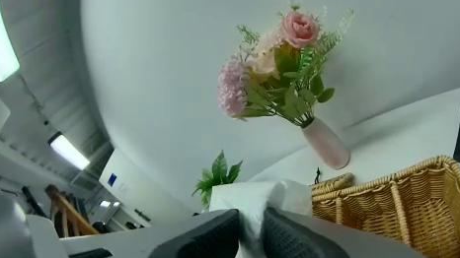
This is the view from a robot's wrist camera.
How wide is the pink vase where the fingers would close on it?
A: 24 millimetres
B: 52 millimetres
C: 11 millimetres
Answer:
B
How far off is the pink vase from whoever took this picture?
A: 274 millimetres
B: 586 millimetres
Answer:
A
